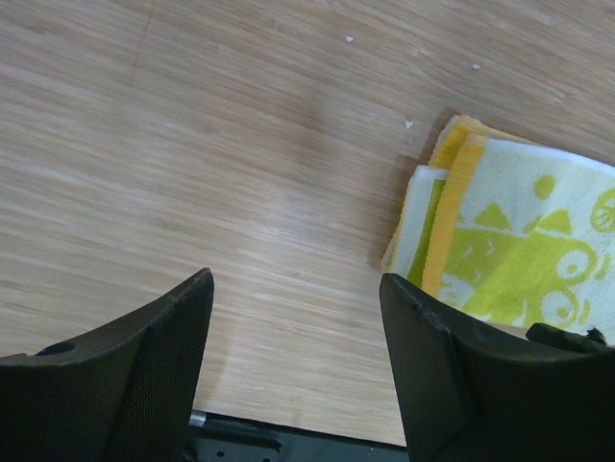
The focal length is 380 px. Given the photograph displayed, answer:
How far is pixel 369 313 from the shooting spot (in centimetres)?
29.1

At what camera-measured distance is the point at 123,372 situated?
0.072 metres

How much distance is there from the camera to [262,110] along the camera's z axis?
9.04 inches

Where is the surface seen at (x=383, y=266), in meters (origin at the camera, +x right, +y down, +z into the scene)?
(0.055, 0.024, 0.274)

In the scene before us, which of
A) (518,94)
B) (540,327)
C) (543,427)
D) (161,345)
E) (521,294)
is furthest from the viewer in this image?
(521,294)

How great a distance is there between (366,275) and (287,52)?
0.159 m

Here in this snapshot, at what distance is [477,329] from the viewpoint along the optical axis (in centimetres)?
8.7

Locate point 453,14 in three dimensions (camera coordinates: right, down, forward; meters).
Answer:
(0.086, -0.129, 0.221)

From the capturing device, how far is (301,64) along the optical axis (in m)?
0.222

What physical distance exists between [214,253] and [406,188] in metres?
0.139

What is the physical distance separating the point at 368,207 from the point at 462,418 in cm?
19.3

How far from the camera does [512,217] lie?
243mm

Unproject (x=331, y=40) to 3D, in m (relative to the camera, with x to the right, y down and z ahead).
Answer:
(0.013, -0.112, 0.219)

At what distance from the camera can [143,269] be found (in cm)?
25.9

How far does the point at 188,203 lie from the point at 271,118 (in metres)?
0.076

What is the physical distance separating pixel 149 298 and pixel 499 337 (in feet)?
0.798

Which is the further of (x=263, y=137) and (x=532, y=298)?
(x=532, y=298)

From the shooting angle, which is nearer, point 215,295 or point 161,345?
point 161,345

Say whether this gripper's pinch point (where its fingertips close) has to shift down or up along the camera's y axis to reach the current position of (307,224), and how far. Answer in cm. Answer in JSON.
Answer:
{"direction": "up", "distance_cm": 2.4}

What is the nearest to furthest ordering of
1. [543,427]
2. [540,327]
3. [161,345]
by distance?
[543,427] < [161,345] < [540,327]

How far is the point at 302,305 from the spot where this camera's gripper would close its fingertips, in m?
0.138

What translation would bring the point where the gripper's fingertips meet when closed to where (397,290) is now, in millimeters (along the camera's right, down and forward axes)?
(33, 1, -25)

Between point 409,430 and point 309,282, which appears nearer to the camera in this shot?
point 409,430

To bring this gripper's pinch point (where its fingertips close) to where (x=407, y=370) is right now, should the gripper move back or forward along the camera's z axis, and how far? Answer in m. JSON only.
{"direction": "back", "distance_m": 0.037}

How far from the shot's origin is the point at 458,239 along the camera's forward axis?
24.4 centimetres

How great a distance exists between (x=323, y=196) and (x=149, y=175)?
0.368 ft

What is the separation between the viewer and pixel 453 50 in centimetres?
22.8
